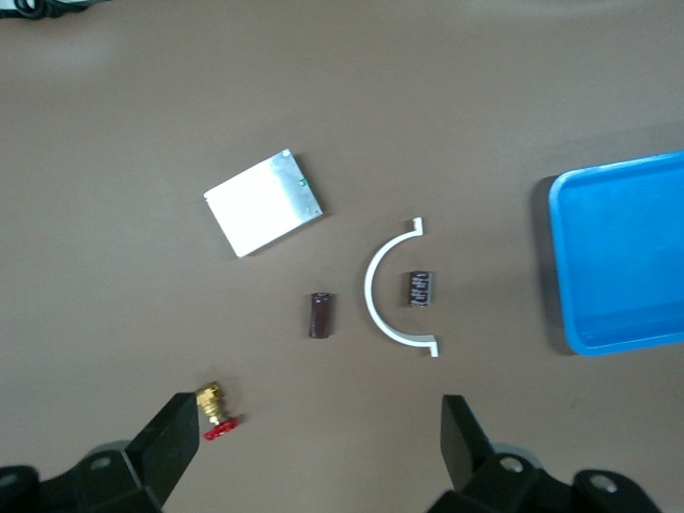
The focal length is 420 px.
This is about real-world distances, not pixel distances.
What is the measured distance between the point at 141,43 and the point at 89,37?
74 millimetres

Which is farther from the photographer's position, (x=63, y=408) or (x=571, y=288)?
(x=63, y=408)

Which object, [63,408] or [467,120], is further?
[63,408]

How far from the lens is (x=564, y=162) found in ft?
1.930

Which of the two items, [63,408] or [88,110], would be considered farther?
[63,408]

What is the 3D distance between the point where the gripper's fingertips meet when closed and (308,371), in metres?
0.468

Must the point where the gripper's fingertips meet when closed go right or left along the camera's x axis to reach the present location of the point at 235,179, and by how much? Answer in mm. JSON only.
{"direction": "left", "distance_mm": 137}

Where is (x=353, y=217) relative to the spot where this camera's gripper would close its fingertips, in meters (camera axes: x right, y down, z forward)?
(0.022, -0.125, 0.433)

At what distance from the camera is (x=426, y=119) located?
1.918 ft

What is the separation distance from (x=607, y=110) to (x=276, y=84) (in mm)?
470

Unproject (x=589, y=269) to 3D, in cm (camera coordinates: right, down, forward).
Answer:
(35.5, 1.3, 59.9)

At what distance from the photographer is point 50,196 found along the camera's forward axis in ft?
1.960

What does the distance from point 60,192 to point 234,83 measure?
29.9 cm

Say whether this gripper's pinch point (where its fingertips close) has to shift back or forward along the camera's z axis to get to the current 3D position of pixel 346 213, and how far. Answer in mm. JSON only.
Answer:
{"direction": "forward", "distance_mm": 433}

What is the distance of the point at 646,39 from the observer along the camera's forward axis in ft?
1.881

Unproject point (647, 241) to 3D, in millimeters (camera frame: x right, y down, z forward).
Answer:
(437, -29, 595)

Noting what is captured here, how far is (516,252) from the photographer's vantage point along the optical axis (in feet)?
1.969

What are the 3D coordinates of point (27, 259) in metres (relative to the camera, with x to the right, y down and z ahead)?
(-0.470, -0.003, 0.606)

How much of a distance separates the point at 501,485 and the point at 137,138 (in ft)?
2.094

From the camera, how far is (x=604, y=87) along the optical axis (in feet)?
1.899

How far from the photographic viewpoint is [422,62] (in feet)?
1.896

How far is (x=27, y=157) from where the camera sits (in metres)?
0.593

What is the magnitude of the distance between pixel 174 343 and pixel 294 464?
25.9 cm

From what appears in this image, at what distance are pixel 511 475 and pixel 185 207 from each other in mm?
582

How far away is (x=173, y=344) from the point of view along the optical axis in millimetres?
616
